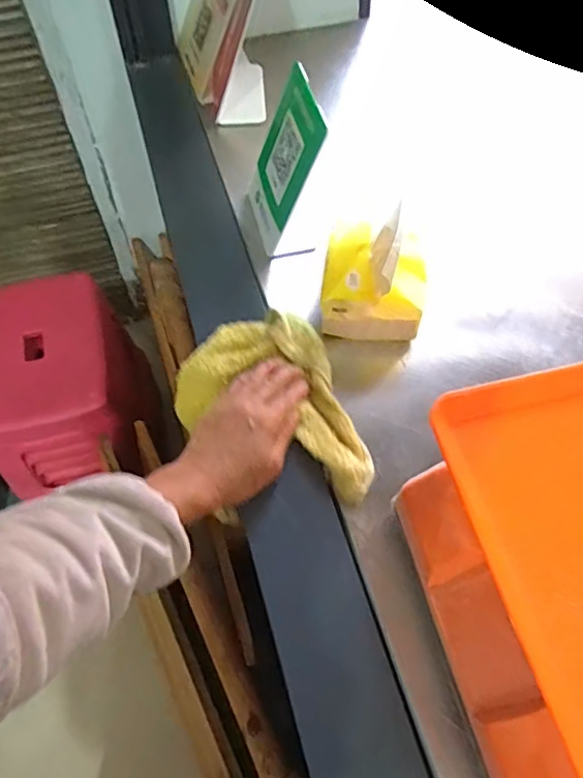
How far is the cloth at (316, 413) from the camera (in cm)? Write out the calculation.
Opposite edges: (177, 373), (374, 463)
Physical span ≈ 19.6 cm
Span in pixels = sqrt((374 - 177)^2 + (463 - 373)^2) = 217 px
Focal length ≈ 580 px
Distance = focal length * physical span / span in pixels = 580 * 19.6 / 217 = 52.4 cm
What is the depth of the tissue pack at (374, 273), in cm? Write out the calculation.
Opposite edges: (399, 204), (399, 342)
Physical span ≈ 13.1 cm
Span in pixels = 342 - 204 = 138 px
Distance = focal length * physical span / span in pixels = 580 * 13.1 / 138 = 55.1 cm
